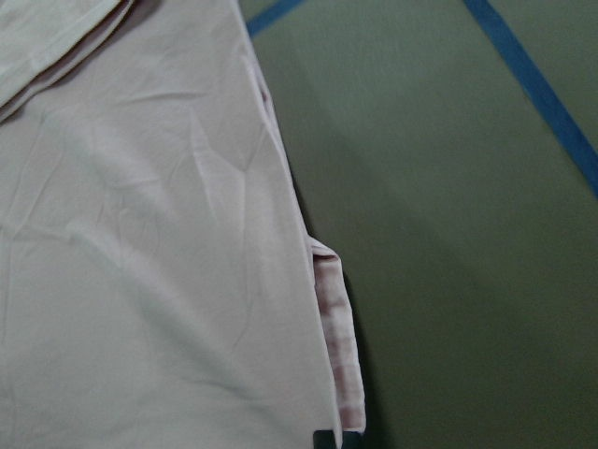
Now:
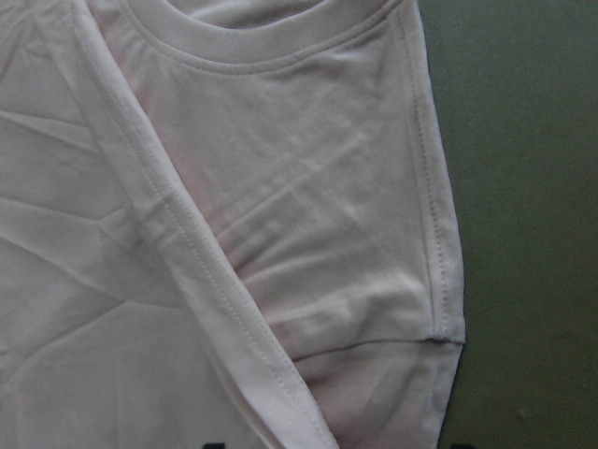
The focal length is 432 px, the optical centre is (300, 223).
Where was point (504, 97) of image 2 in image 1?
out of view
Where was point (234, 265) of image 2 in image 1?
out of view
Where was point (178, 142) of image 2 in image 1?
out of view
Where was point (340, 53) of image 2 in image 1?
out of view
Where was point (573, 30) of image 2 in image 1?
out of view
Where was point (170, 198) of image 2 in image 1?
out of view
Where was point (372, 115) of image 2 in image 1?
out of view
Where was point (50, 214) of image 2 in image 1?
out of view
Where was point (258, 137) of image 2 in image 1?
out of view
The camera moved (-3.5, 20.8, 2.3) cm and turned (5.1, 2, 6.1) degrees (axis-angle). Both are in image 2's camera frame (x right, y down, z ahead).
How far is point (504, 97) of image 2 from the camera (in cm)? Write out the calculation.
In image 1: out of view, so can't triangulate
Estimated depth ≈ 15.7 cm
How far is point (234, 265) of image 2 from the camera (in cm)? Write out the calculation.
In image 1: out of view, so can't triangulate
Estimated depth ≈ 17.3 cm
